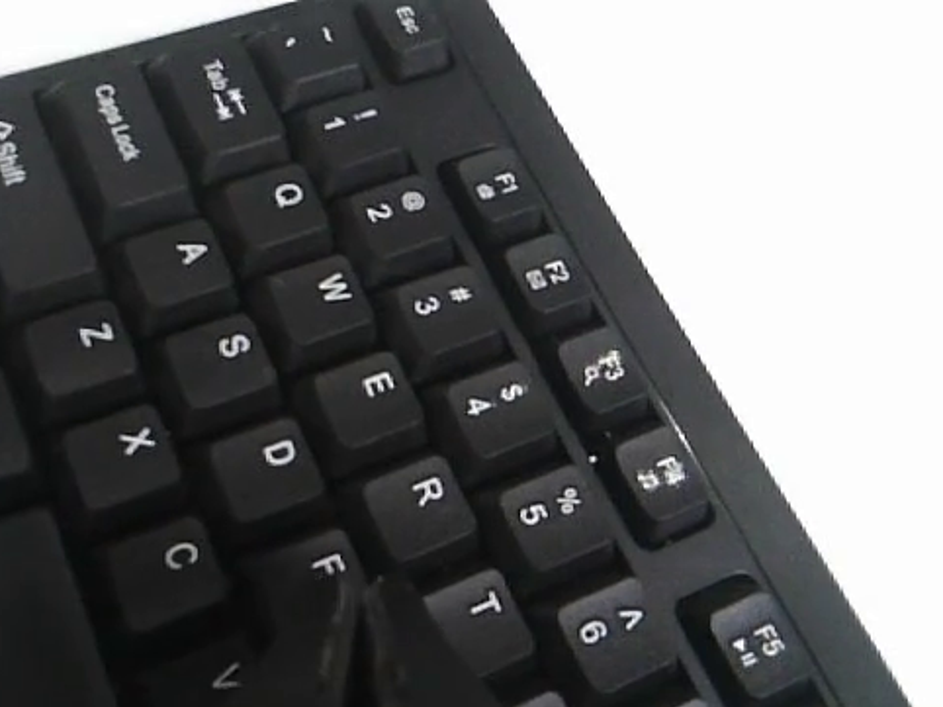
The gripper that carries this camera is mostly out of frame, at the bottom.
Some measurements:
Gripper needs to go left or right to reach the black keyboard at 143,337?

left

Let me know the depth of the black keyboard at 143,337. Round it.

around 6 inches

